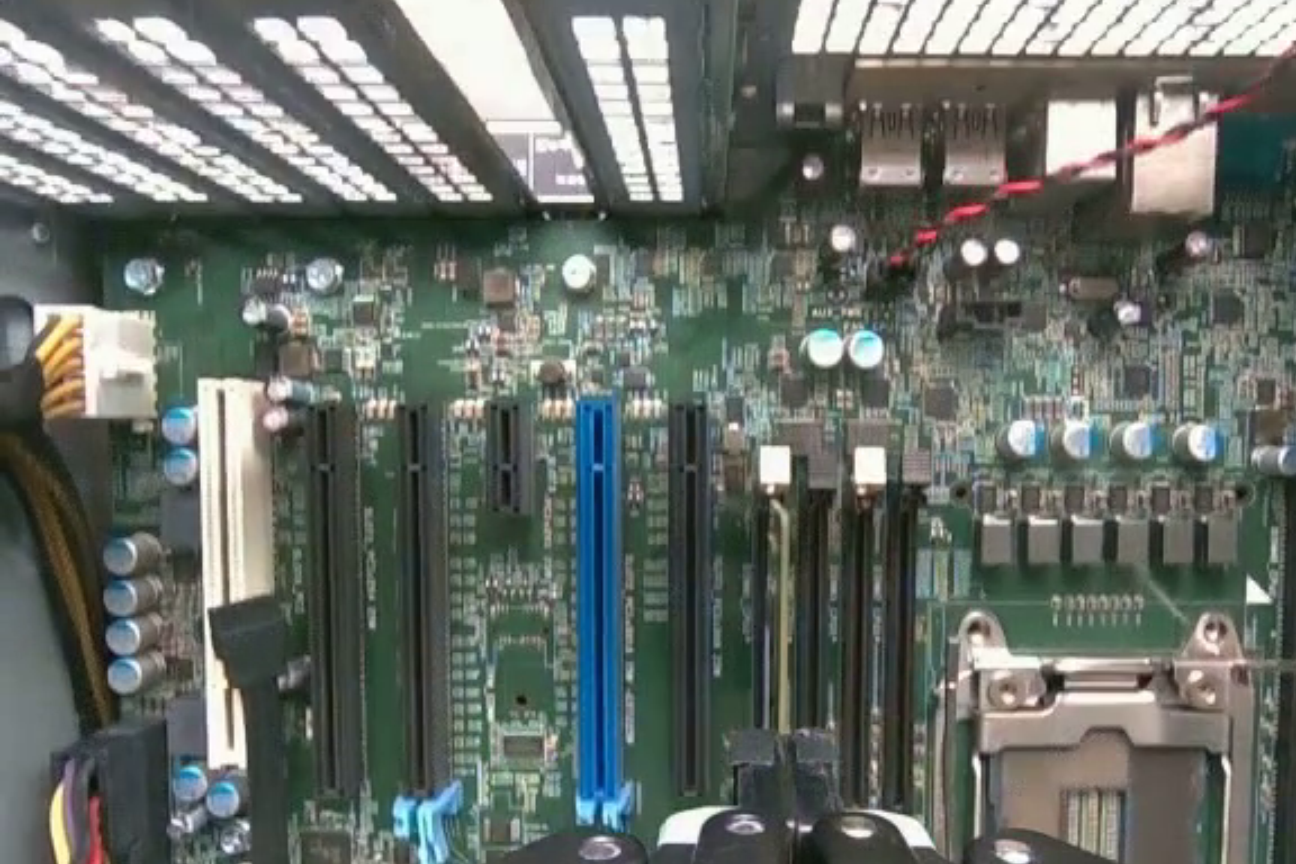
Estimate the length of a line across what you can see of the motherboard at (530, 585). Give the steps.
True span ≈ 27.2 cm
Endpoints: (111, 605), (1286, 550)
Span in the image = √((1286 - 111)² + (605 - 550)²) = 1176 px
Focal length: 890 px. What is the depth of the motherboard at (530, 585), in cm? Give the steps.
Depth = focal length × true span / span in the image = 890 × 27.2 / 1176 = 20.6 cm
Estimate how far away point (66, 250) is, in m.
0.198
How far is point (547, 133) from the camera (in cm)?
15.4
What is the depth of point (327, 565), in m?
0.201
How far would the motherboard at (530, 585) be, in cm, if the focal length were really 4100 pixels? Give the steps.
Depth = focal length × true span / span in the image = 4100 × 27.2 / 1176 = 94.8 cm
